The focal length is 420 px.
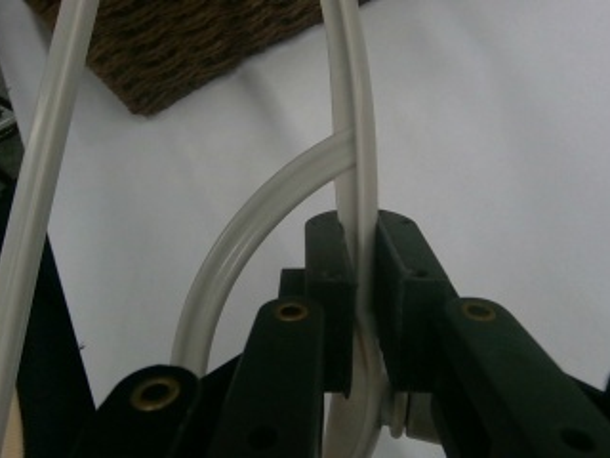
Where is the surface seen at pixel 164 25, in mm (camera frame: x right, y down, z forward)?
(-73, -107, 218)

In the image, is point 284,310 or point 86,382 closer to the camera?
point 284,310

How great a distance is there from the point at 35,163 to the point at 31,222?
14 millimetres

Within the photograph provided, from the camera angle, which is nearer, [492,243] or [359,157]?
[359,157]

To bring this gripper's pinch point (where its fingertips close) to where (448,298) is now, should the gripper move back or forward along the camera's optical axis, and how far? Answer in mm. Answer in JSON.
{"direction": "back", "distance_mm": 39}

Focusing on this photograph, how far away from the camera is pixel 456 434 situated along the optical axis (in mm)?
63

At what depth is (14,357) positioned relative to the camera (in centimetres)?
9.8

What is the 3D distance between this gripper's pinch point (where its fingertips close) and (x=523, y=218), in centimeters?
13.2

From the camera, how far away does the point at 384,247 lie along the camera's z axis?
0.282 feet

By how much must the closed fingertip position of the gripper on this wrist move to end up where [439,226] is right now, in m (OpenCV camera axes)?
(0.056, -0.008, 0.097)

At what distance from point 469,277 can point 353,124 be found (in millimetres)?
135

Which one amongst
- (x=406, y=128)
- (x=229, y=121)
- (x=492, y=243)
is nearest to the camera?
(x=492, y=243)

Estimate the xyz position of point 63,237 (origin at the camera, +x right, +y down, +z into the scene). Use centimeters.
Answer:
(-14.3, 0.5, 24.9)

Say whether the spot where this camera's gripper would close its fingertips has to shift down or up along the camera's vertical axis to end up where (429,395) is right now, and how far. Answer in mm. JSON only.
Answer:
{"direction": "down", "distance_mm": 25}

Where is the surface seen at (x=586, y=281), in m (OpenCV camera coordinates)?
(0.131, 0.024, 0.188)

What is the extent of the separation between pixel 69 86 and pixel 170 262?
5.52 inches

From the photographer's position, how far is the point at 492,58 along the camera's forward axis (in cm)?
23.3

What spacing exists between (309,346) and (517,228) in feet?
0.571

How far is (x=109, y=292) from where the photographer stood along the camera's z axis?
23.2cm

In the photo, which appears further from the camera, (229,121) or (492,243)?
(229,121)

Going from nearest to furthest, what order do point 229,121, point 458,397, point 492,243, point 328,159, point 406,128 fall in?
point 458,397
point 328,159
point 492,243
point 406,128
point 229,121

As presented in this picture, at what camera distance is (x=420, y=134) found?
226 mm

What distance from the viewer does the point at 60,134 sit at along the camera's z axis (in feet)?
0.335

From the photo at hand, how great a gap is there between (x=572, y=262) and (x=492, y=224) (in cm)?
4.0

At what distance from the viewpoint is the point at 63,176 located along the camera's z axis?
10.36 inches

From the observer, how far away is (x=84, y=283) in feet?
0.778

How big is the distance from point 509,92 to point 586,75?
0.041m
